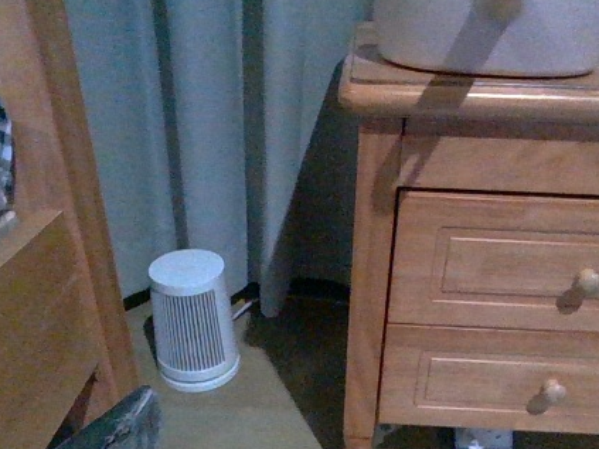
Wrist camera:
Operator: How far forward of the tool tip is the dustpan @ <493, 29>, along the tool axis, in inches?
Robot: Approximately 15.6 inches.
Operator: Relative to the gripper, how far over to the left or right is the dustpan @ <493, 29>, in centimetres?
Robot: It comes to 11.5 centimetres right.
